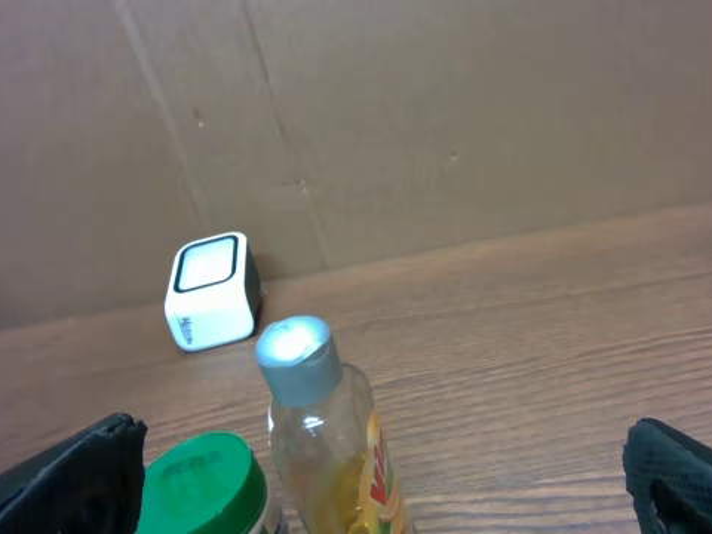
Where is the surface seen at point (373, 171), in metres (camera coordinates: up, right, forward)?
(0.120, 0.023, 0.604)

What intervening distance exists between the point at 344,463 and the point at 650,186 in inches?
21.50

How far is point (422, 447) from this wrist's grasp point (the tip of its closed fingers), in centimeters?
26.2

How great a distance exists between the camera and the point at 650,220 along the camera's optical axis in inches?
21.64

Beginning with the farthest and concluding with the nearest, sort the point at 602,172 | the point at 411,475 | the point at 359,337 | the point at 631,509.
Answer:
the point at 602,172 > the point at 359,337 > the point at 411,475 > the point at 631,509

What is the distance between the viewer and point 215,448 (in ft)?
0.793

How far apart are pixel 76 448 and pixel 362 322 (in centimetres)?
43.8

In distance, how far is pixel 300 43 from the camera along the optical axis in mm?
549

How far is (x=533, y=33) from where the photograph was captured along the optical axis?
1.665ft

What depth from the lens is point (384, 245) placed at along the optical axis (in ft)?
2.122

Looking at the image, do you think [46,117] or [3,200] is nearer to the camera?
[46,117]

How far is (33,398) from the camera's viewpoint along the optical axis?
21.84 inches

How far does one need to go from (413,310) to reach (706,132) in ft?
1.324

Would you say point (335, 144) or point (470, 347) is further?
point (335, 144)

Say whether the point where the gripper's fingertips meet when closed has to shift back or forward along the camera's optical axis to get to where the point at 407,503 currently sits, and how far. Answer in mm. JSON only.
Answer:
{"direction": "forward", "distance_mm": 204}

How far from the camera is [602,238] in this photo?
21.23 inches

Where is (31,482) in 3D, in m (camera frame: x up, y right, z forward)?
(-0.030, -0.045, 0.071)

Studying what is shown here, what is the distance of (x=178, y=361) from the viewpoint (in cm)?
54.3

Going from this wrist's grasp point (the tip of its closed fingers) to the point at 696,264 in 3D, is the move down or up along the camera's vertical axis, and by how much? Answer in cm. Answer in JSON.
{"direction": "up", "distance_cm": 3.7}

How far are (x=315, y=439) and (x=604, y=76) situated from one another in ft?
1.704

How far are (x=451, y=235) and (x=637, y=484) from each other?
0.552m

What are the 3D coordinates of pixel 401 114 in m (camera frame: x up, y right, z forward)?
(0.181, 0.055, 0.568)

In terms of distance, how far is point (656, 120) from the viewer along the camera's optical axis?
0.527 metres

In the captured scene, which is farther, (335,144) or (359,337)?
(335,144)

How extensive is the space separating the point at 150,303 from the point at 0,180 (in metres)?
0.252

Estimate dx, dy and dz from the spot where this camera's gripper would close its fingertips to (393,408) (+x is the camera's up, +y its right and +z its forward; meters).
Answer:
(-0.078, 0.023, 0.286)

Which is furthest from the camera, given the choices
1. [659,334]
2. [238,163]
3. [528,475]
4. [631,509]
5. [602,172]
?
[238,163]
